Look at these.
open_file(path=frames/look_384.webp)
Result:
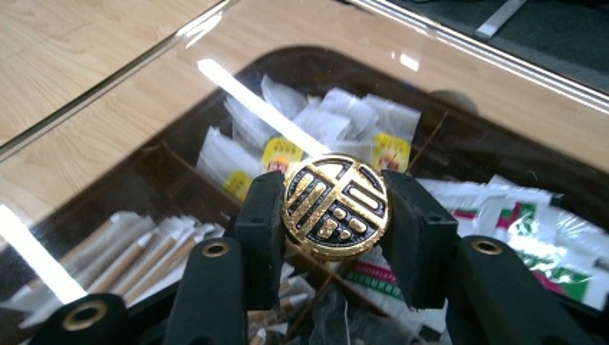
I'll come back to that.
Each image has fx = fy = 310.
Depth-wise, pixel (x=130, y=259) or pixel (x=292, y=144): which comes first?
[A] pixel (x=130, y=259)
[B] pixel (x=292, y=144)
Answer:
[A]
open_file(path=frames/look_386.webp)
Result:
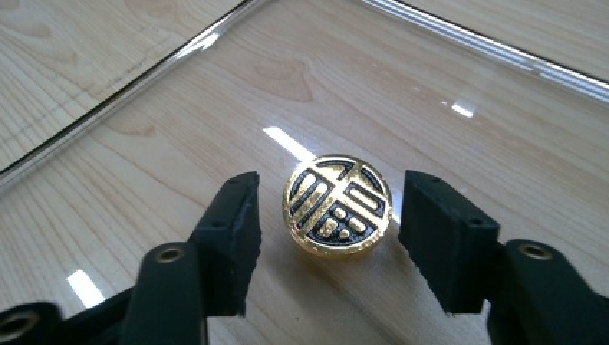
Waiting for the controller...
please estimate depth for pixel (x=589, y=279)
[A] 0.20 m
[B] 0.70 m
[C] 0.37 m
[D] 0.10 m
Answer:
[D]
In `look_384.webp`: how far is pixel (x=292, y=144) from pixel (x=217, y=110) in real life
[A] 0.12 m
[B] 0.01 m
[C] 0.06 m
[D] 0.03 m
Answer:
[C]
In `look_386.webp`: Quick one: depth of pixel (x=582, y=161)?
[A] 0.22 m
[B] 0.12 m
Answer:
[B]
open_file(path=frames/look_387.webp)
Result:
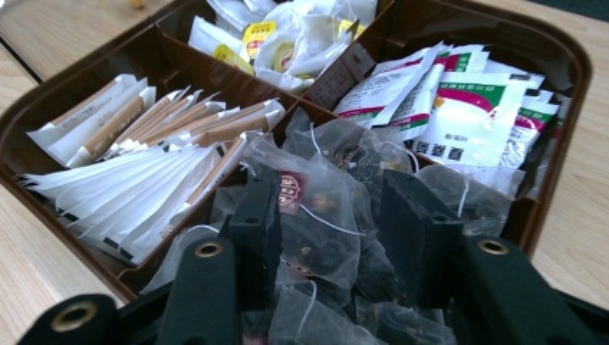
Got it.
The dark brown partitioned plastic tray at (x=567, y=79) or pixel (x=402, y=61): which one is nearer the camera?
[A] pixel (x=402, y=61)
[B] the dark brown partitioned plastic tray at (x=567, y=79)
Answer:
[B]
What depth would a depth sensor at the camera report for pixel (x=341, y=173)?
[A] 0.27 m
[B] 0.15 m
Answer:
[B]
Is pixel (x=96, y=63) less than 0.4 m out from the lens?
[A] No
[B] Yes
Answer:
[B]
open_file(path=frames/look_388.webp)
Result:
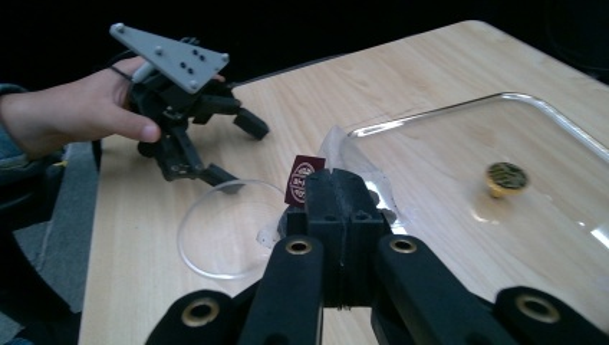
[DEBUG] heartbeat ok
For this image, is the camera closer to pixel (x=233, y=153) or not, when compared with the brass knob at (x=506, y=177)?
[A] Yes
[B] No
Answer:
[B]
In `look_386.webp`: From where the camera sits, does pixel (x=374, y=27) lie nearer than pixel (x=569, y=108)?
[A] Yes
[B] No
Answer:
[B]
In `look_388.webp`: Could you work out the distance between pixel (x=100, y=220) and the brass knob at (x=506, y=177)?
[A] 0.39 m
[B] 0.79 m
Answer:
[A]
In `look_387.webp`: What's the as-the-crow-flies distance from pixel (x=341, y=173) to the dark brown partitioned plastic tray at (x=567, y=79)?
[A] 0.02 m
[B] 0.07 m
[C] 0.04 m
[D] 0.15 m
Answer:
[D]
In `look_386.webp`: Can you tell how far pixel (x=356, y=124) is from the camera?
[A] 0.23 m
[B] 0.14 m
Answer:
[B]
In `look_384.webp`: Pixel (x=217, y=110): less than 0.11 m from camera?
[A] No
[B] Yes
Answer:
[A]
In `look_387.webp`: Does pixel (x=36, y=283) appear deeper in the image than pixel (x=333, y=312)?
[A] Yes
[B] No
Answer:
[A]
